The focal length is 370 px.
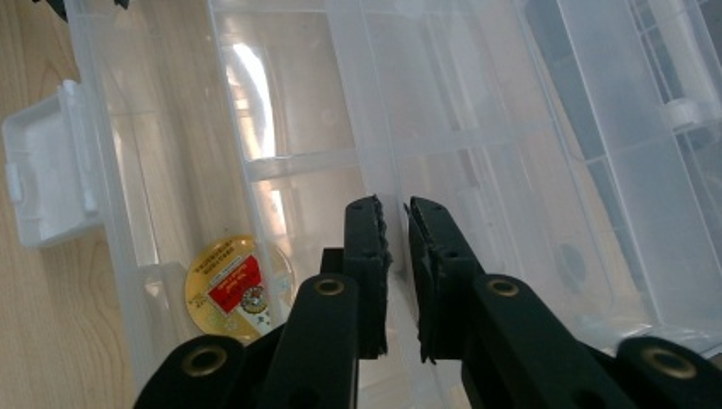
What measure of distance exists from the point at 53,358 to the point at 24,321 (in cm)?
2.8

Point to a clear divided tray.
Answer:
[395,208]

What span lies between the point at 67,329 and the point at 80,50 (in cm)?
16.3

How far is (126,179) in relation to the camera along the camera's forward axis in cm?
25.1

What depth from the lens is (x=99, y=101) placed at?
0.17m

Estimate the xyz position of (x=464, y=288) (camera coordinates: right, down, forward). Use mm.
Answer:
(21, 17, 76)

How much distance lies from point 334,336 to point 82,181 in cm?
15.5

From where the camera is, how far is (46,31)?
254mm

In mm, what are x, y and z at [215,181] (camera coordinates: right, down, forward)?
(-106, -17, 272)

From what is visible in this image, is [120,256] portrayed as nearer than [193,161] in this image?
Yes

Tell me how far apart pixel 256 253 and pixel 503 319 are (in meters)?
0.21

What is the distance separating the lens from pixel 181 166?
0.27m

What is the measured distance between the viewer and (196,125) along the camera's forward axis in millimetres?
276

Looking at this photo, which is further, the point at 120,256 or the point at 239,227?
the point at 239,227

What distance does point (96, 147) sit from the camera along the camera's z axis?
0.531 feet

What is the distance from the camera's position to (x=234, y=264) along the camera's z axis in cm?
23.7

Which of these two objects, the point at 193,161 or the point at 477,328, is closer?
the point at 477,328

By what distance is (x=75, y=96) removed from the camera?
0.16m

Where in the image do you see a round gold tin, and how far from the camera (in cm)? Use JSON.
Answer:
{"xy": [234, 288], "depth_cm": 23.4}
